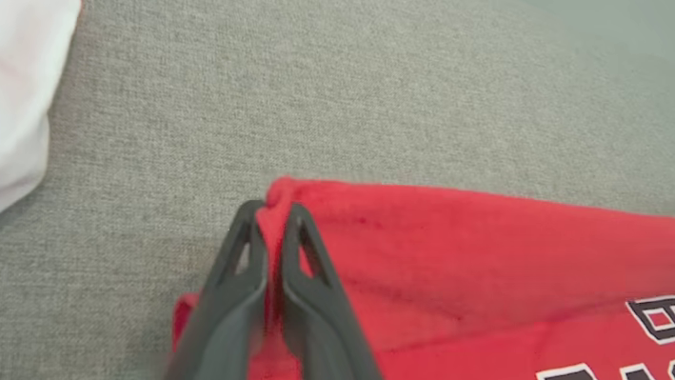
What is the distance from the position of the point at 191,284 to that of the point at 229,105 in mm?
73

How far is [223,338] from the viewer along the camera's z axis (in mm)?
68

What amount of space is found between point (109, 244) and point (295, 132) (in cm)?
8.6

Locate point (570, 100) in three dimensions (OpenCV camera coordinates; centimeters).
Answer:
(14.9, -5.8, 32.8)

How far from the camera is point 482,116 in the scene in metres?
0.261

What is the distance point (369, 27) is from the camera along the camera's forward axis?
0.827ft

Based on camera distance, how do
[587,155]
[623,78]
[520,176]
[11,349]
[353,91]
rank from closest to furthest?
[11,349] < [353,91] < [520,176] < [587,155] < [623,78]

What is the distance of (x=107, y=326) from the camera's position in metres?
0.121

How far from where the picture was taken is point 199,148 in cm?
16.1

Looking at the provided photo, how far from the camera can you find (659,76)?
0.475 m

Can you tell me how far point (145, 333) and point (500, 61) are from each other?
266 mm

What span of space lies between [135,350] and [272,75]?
123 millimetres

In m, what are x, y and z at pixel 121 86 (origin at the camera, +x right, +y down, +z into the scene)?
(-0.076, -0.037, 0.155)

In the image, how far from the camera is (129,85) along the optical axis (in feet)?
0.515

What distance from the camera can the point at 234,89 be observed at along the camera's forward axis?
18.2 cm

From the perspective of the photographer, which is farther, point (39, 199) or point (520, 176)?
point (520, 176)

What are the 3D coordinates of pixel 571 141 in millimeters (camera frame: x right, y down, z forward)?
(136, -29, 298)

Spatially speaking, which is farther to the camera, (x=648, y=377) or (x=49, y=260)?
(x=648, y=377)

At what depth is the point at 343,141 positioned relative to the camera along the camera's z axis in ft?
0.652

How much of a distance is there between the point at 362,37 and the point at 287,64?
0.057m

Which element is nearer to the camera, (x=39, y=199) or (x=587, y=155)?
(x=39, y=199)

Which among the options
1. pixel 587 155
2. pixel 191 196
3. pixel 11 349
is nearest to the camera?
pixel 11 349

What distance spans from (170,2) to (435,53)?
149 mm
